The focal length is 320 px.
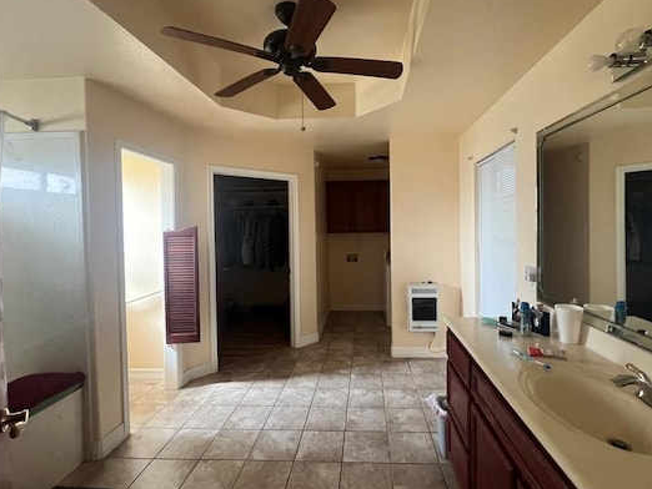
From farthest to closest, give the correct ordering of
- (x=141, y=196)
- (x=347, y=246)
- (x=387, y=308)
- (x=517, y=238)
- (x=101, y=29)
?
(x=347, y=246)
(x=387, y=308)
(x=141, y=196)
(x=517, y=238)
(x=101, y=29)

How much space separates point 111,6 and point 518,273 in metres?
2.68

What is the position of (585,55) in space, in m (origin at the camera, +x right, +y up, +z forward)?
(1.20, 0.87, 1.34)

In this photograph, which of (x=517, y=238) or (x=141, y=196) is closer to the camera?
(x=517, y=238)

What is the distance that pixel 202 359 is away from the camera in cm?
339

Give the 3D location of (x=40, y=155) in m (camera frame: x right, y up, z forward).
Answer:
(-1.81, 0.58, 2.20)

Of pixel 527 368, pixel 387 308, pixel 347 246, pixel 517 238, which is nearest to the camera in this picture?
pixel 527 368

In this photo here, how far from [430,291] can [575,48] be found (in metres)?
2.52

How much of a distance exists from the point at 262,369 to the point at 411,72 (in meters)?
3.06

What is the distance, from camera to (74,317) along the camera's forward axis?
224cm

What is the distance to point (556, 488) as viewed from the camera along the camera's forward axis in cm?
81

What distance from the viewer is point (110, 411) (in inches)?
93.0

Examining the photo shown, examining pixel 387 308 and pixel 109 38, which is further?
pixel 387 308

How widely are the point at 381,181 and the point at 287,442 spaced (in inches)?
155

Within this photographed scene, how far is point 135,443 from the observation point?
2409mm

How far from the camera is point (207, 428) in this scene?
2508mm

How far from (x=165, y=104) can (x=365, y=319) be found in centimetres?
388

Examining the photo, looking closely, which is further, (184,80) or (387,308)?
(387,308)

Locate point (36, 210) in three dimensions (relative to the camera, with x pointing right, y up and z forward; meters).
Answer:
(-1.84, 0.23, 2.22)

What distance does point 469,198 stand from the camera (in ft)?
10.4

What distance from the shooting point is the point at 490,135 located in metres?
2.50

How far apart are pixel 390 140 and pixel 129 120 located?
2.39 metres

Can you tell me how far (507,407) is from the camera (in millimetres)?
1120
